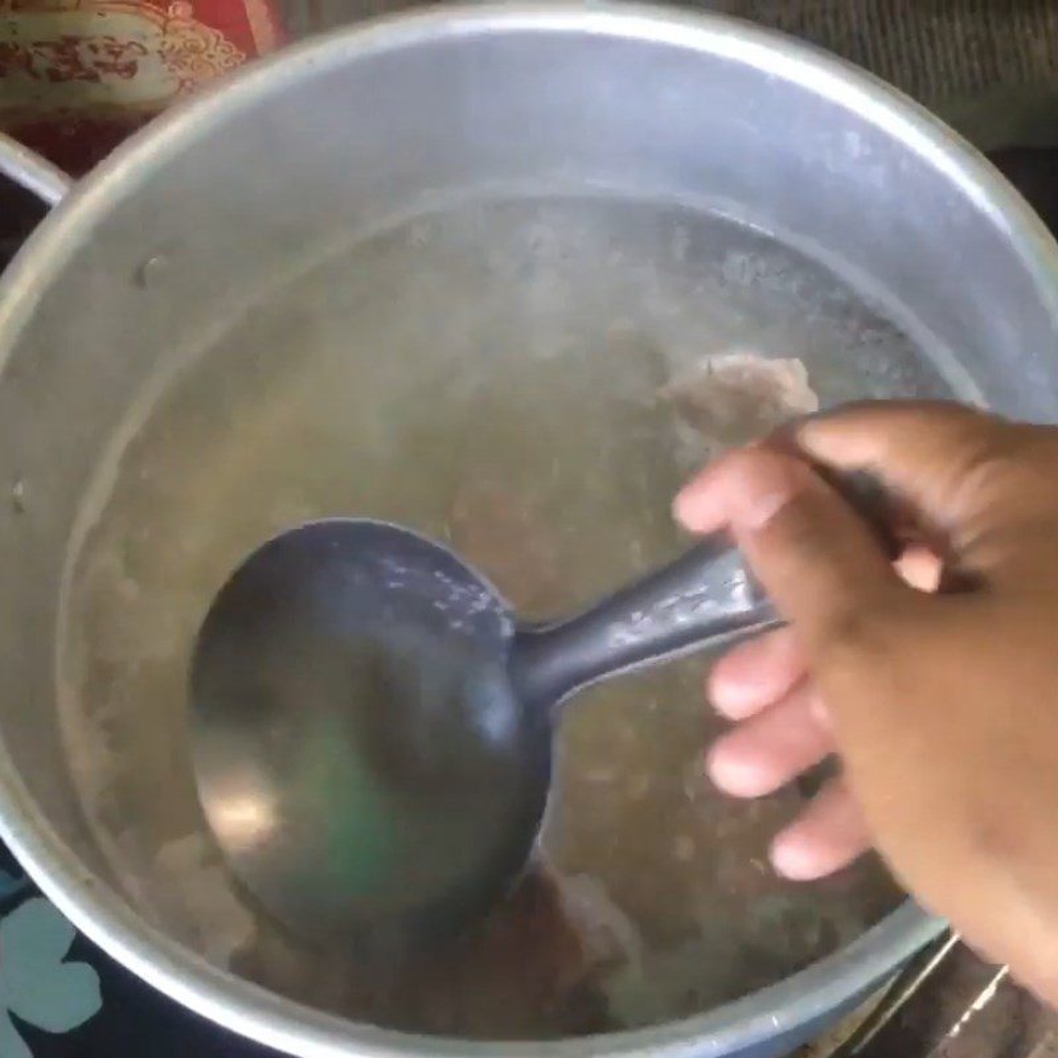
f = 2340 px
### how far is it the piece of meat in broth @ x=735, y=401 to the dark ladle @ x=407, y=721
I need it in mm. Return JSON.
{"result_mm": 136}

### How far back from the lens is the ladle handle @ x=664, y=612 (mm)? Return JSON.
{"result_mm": 514}

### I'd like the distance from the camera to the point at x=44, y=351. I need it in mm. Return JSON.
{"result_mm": 555}

